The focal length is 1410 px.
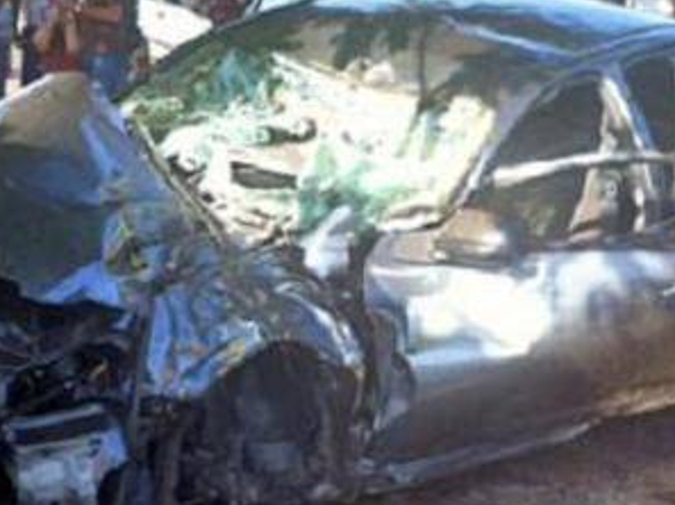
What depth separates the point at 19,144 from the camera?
13.7ft

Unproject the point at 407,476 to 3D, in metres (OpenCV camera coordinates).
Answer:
(0.22, 0.69, 4.33)

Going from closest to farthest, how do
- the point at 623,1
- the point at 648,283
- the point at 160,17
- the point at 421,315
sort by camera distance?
the point at 421,315 → the point at 648,283 → the point at 623,1 → the point at 160,17

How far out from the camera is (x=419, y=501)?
15.2 feet

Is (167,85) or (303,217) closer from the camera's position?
(303,217)

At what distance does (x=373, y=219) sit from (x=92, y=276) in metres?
1.07

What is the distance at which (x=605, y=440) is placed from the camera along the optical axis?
213 inches

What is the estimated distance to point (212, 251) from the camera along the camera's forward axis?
3.97 m

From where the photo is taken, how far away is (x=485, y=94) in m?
4.72

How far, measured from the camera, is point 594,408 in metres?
4.95

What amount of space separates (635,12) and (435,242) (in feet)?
6.15

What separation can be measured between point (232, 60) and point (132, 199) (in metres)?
1.39

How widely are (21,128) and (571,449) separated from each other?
2.36 meters

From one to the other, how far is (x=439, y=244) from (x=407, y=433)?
0.59 meters

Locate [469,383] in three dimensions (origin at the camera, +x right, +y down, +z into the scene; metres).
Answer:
(0.41, 0.40, 4.35)

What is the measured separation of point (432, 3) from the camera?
5352 mm

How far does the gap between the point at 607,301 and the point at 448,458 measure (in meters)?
0.82

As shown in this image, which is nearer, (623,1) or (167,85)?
(167,85)

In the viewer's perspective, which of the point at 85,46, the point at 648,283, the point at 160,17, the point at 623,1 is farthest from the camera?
the point at 160,17

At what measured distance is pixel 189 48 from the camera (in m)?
5.50

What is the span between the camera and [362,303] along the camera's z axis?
162 inches

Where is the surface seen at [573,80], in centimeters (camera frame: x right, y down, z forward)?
(82, -60, 491)

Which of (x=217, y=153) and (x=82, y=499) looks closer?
(x=82, y=499)
